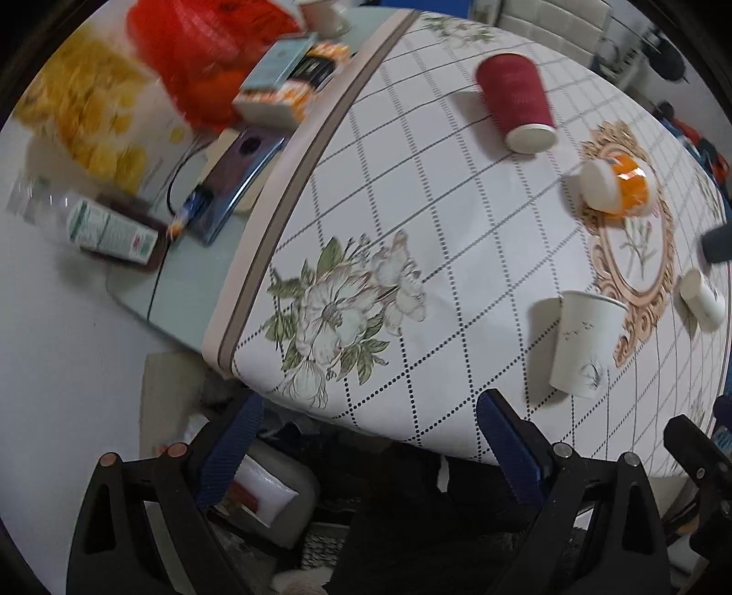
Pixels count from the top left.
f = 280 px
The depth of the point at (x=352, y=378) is 25.1cm.
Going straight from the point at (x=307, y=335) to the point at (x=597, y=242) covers 33.7cm.
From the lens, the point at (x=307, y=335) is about 26.0cm away.
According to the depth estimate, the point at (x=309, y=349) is 25.8cm from the camera.
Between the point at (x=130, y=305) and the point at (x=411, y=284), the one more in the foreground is the point at (x=411, y=284).
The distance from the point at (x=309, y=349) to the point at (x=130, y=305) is 29.0cm.
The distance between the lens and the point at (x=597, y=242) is 23.5cm.
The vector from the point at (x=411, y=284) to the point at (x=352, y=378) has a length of 10.1cm.
